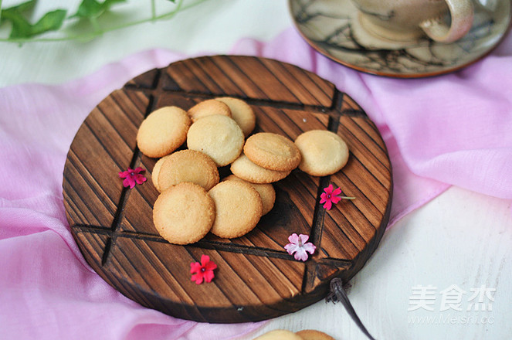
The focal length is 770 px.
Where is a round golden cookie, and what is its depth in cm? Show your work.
Location: (184, 213)
Opposite edges: (157, 230), (209, 196)
Apparent size = √((209 − 157)² + (230 − 196)²) = 62 px
True size ≈ 4.0 cm
Depth = focal length × true size ÷ apparent size = 770 × 4.0 ÷ 62 = 49.7 cm
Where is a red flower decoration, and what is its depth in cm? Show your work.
Location: (331, 197)
Opposite edges: (320, 200), (354, 197)
Apparent size = √((354 − 320)² + (200 − 197)²) = 34 px
True size ≈ 2.4 cm
Depth = focal length × true size ÷ apparent size = 770 × 2.4 ÷ 34 = 54.4 cm
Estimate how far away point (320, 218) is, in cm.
52.6
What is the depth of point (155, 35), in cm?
70.0
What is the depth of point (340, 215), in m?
0.53
